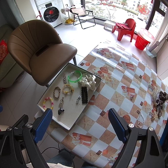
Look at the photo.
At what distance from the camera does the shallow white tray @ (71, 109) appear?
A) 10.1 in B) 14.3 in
B

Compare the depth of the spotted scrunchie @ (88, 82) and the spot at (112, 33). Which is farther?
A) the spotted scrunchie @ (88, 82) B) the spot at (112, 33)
B

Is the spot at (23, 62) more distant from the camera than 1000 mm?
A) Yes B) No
B

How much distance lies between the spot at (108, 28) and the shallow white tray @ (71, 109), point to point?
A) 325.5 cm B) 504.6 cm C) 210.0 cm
C

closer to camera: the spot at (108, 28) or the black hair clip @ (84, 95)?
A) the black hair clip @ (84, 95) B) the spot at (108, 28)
A

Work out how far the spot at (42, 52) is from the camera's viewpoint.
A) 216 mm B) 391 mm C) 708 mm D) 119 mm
C

